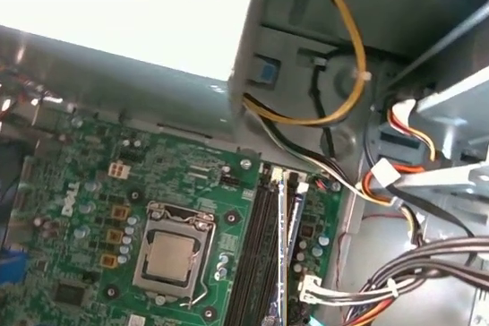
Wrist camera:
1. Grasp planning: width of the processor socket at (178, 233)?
roughly 4.9 centimetres
